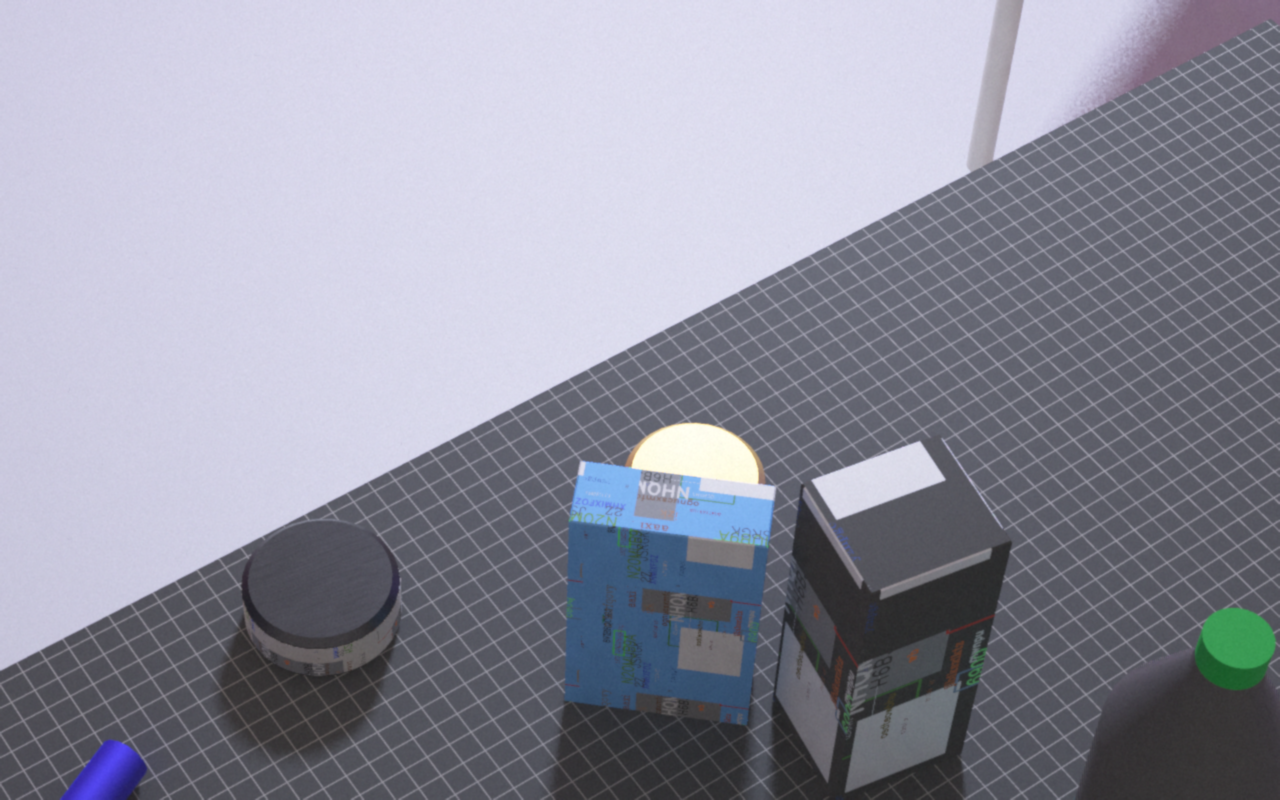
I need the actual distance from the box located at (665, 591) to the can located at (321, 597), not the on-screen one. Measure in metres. 0.20
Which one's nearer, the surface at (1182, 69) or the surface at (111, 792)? surface at (111, 792)
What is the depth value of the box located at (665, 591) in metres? 1.35
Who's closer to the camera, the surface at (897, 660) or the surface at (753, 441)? surface at (897, 660)
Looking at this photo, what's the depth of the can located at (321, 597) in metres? 1.43
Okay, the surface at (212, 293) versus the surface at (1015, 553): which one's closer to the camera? surface at (1015, 553)
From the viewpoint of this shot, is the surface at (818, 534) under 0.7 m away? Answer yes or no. No.
